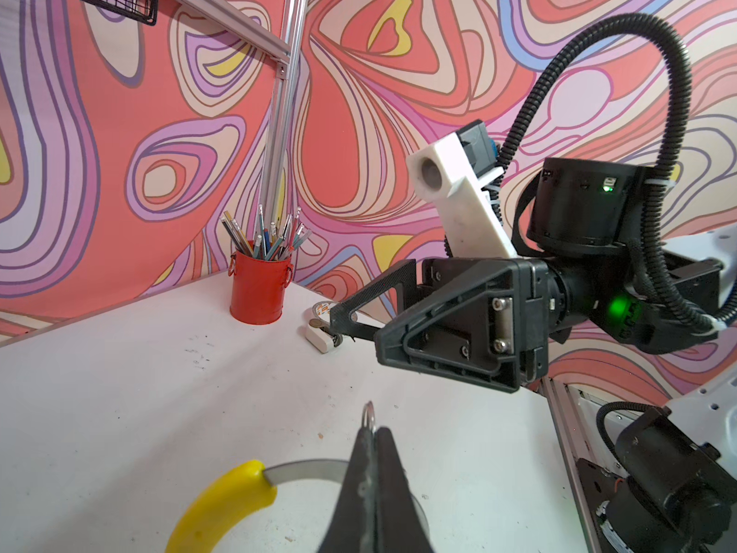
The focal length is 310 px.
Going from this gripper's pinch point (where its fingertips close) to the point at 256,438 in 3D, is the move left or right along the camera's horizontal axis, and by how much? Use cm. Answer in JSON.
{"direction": "left", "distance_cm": 12.9}

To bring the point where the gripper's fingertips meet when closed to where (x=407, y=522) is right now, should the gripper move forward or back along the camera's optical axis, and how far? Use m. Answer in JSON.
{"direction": "back", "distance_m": 0.033}

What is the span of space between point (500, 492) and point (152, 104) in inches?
28.25

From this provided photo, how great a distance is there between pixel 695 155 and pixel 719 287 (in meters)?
0.43

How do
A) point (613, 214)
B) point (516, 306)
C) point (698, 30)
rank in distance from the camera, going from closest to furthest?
point (516, 306)
point (613, 214)
point (698, 30)

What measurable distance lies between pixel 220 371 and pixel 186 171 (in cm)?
35.9

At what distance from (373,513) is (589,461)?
0.55m

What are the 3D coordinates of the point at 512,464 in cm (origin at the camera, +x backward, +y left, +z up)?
(-42.6, -19.9, -24.1)

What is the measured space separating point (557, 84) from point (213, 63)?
60.7cm

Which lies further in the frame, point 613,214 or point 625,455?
point 625,455

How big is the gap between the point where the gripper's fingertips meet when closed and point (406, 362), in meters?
0.06

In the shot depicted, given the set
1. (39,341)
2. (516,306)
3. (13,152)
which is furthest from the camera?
(39,341)

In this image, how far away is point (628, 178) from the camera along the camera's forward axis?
0.616 feet

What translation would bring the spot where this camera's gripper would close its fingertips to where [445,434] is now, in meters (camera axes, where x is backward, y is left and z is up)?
(-0.346, -0.109, -0.160)

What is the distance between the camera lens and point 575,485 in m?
0.42

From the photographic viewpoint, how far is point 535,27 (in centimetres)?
51.8

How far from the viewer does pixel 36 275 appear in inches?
16.62

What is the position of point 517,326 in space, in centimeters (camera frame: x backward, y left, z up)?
(-16.1, -7.8, -2.4)

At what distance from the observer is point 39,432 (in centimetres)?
30.8

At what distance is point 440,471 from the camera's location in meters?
0.39

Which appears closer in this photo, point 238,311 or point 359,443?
point 359,443

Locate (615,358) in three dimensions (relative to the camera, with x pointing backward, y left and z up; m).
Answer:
(-0.605, -0.488, -0.151)

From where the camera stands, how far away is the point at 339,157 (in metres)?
0.70

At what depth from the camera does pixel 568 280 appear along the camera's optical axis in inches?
8.44

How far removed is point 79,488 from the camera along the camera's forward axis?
0.28 meters

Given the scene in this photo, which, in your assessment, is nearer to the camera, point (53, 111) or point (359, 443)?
point (359, 443)

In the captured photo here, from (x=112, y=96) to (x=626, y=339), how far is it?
652mm
